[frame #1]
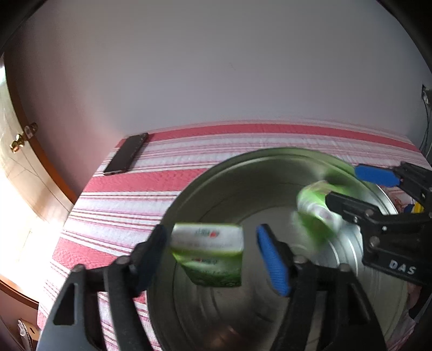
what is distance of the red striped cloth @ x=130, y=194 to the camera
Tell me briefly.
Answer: About 26.5 cm from the camera.
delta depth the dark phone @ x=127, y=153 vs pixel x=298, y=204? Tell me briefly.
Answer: That's about 16.0 cm.
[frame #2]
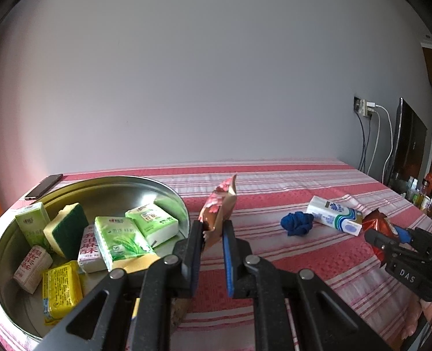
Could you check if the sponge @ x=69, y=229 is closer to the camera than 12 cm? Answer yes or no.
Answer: No
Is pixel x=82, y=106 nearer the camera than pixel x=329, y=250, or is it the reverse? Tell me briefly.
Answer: Pixel x=329, y=250, I think.
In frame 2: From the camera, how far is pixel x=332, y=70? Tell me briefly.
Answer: 49.4 cm, roughly.
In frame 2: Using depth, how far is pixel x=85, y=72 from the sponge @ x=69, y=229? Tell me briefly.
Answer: roughly 47.2 cm
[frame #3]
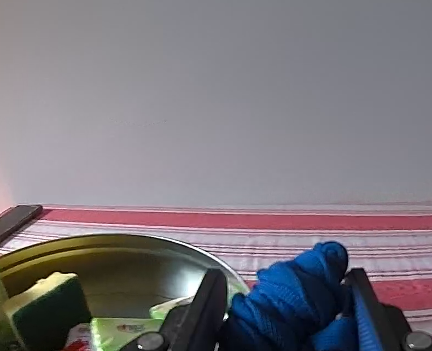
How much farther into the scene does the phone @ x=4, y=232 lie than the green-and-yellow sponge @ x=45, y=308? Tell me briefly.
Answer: It's 24.5 cm farther away.
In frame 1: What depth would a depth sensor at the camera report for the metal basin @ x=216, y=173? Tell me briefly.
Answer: It's 18.4 cm away.
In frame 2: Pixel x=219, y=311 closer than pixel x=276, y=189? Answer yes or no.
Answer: Yes
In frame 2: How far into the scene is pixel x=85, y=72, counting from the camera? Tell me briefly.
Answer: The depth is 34.8 cm.
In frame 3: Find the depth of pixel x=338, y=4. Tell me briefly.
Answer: Close to 41.6 cm.
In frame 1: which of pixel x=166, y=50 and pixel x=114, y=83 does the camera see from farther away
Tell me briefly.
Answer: Pixel x=114, y=83 is the farther one.
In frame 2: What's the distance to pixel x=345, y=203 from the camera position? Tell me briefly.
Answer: Its depth is about 30.8 cm.
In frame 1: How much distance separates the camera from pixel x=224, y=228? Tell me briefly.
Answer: 10.4 cm from the camera.
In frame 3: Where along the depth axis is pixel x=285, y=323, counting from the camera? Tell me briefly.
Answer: Pixel x=285, y=323 sits about 9.4 cm away.
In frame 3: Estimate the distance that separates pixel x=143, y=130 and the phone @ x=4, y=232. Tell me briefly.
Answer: ~28.2 cm
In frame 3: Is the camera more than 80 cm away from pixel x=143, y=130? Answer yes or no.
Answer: No
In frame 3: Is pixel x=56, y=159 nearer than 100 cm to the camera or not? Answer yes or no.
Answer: Yes
